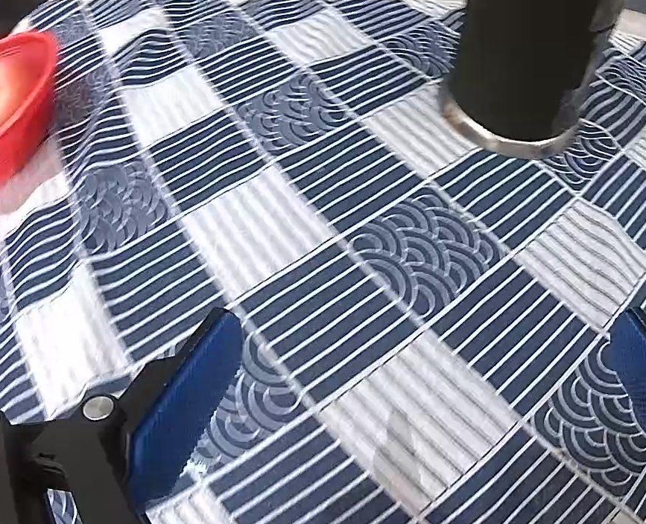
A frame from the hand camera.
Operator: What's the camera depth reading for the spot at pixel (x=445, y=348) (inches)?
Robot: approx. 9.4 in
Operator: Along the viewing direction, how far away is the black utensil holder at (x=533, y=35) (inches)?
Robot: approx. 8.8 in
Operator: Could you tell me how far apart the black utensil holder at (x=533, y=35) and the blue-and-white patterned tablecloth at (x=352, y=266) really are (inches)?
Robot: approx. 6.9 in
Operator: ok so the spot at pixel (x=336, y=85) and the spot at pixel (x=559, y=328), which one is further away from the camera in this shot
Robot: the spot at pixel (x=336, y=85)
